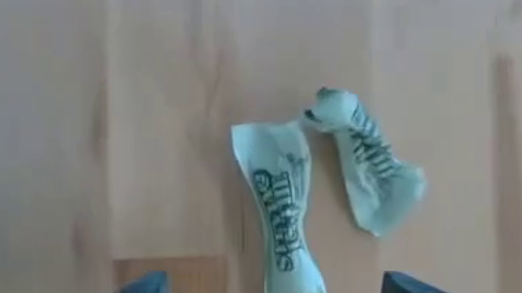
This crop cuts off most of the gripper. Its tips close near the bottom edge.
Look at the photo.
<question>gripper axis vs the green-and-white packet at column 273, row 154: inside 1 cm?</question>
<answer>no</answer>
<question>Determine the axial distance between the fingertips and the green-and-white packet at column 273, row 154. A rough figure will do.</question>
<answer>5 cm</answer>
